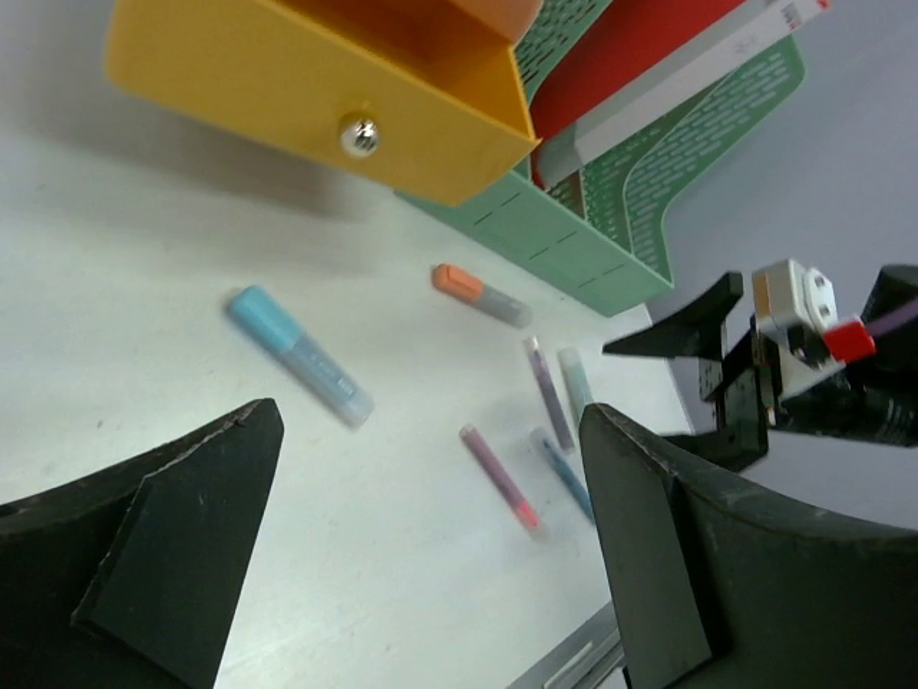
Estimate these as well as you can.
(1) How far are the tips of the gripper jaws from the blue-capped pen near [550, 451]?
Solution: Roughly 0.397 meters.
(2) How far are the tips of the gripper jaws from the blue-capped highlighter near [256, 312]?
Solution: Roughly 0.241 meters.
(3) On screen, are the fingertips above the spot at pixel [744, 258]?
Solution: No.
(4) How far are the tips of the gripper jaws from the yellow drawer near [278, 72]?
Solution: Roughly 0.205 meters.
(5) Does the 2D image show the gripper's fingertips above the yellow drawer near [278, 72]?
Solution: No.
